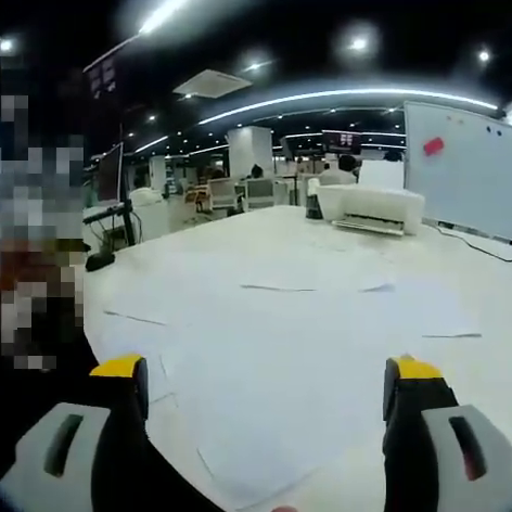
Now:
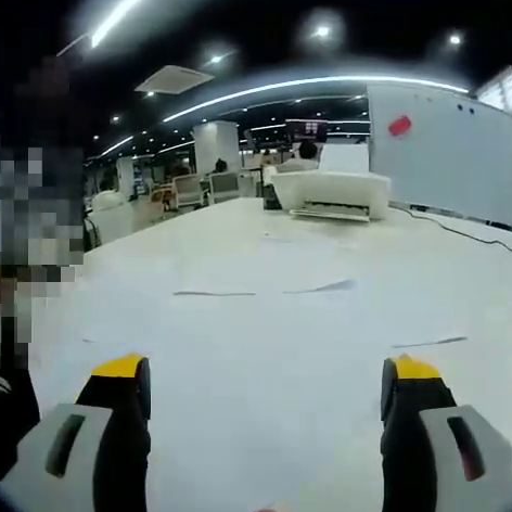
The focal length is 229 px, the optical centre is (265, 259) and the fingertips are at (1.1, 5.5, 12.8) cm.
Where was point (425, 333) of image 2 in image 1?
[447, 329]
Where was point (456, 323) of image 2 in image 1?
[474, 325]
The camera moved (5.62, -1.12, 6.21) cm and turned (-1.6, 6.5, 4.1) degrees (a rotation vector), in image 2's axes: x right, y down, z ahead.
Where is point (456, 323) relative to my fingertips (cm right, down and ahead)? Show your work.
In image 1: (474, 325)
Lens distortion: too large to triangulate
Depth ≈ 21.7 cm
Right of the camera ≈ 25.5 cm
Down from the camera ≈ 8.7 cm
Offset = (right, down, depth) - fingertips = (25.5, 8.7, 21.7) - (1.1, 5.5, 12.8) = (24.4, 3.2, 8.9) cm
Would the fingertips close on that exact spot? no
